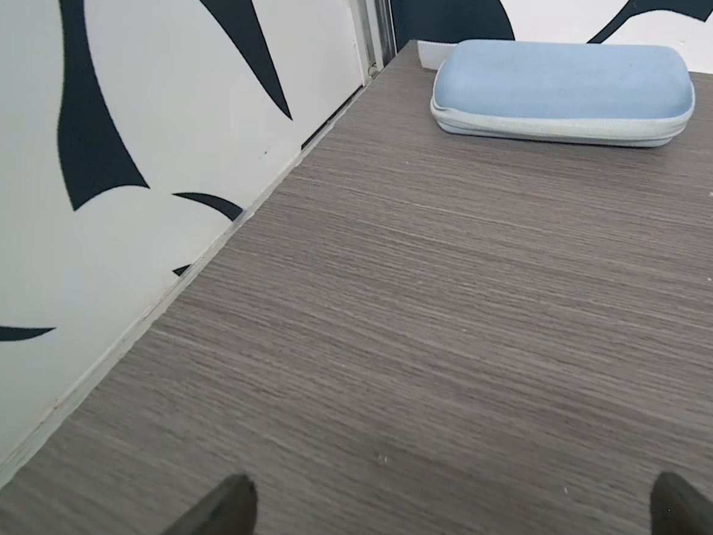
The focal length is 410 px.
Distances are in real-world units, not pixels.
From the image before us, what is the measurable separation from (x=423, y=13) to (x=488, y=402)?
1.319 ft

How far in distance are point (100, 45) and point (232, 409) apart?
0.660ft

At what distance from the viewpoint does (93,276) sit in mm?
277

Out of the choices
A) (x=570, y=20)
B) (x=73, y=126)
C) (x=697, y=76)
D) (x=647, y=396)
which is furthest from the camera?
(x=570, y=20)

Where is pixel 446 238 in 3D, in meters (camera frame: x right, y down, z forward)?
(0.054, -0.016, 0.230)

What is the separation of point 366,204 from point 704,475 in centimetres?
21.3

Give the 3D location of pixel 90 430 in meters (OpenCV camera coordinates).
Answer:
(-0.111, 0.066, 0.202)

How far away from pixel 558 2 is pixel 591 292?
0.302 m

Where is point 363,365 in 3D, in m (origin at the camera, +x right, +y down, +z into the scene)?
(0.005, 0.042, 0.189)

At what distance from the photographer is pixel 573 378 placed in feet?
0.524

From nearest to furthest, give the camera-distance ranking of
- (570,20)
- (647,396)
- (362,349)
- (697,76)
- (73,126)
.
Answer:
(647,396), (362,349), (73,126), (697,76), (570,20)

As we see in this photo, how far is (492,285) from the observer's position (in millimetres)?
201

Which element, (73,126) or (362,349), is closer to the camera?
(362,349)

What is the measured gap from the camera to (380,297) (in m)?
0.213

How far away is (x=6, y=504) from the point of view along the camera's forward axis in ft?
0.618

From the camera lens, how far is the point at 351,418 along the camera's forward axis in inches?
6.84

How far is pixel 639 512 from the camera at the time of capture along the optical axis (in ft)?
0.405

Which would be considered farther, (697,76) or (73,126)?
(697,76)

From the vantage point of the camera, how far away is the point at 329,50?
1.349 ft

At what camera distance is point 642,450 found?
0.444 feet

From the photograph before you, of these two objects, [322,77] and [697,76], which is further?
[322,77]

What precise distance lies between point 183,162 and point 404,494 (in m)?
0.255

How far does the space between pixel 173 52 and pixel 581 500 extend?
32.4 centimetres
